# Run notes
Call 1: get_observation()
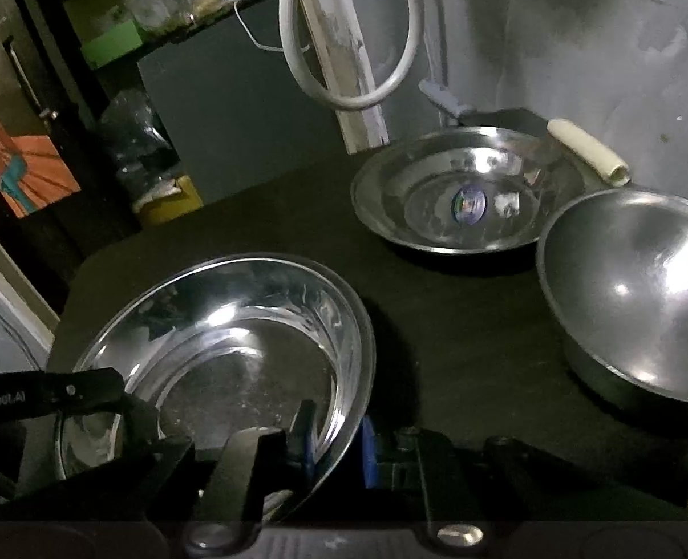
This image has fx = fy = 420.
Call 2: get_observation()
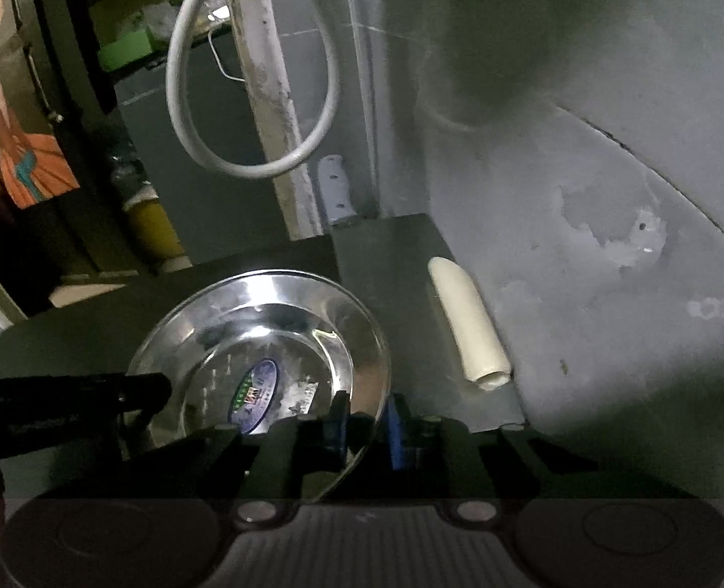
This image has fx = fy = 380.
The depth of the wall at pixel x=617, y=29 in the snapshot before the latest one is 7.9 inches.
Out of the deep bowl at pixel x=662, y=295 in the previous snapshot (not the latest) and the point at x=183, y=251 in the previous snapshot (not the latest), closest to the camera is the deep bowl at pixel x=662, y=295 in the previous snapshot (not the latest).
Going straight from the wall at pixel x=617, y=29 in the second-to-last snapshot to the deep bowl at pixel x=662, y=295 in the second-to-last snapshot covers 7.3 inches.
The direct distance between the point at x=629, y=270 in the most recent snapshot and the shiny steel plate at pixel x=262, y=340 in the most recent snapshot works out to 7.2 inches.
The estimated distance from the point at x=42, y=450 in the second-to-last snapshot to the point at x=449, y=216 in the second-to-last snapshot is 12.3 inches.
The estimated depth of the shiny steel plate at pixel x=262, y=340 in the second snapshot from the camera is 8.2 inches.
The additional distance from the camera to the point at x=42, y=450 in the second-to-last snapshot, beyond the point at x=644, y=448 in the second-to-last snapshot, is 3.1 inches.
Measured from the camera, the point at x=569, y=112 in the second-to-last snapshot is 11.9 inches away.
